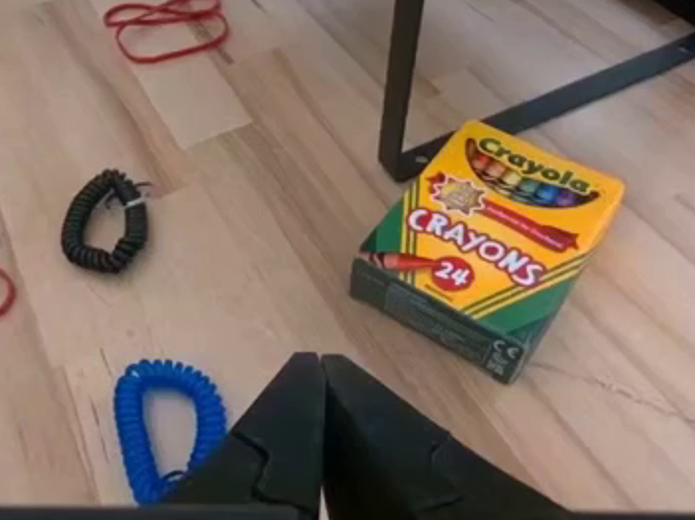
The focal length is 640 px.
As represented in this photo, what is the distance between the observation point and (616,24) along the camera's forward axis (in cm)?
39.0

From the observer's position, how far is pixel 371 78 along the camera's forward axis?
357mm

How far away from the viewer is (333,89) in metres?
0.350

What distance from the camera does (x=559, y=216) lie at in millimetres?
265

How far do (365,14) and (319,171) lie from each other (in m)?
0.134

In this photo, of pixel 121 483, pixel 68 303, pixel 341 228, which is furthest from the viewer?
pixel 341 228

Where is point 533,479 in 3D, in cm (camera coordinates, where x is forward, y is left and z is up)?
(22.8, -6.3, -7.6)

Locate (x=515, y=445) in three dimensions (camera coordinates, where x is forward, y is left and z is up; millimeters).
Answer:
(235, -59, -66)

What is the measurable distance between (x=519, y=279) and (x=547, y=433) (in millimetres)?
56

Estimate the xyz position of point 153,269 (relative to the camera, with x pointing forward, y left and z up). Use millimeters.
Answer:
(274, 86, -4)

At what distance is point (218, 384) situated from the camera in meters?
0.243

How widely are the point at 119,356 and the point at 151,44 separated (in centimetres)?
21.0

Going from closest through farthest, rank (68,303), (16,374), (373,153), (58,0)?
(16,374)
(68,303)
(373,153)
(58,0)

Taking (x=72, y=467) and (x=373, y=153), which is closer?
(x=72, y=467)

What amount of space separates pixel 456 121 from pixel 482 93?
27 mm

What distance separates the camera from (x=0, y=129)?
12.83 inches

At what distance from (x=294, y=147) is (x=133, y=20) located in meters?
0.152

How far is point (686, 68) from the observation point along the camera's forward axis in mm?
367

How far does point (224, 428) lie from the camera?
0.230 m

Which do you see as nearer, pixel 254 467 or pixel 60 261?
pixel 254 467

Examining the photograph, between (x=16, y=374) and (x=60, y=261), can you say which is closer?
(x=16, y=374)

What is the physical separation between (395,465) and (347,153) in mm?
264

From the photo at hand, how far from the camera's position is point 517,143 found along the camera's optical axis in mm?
291
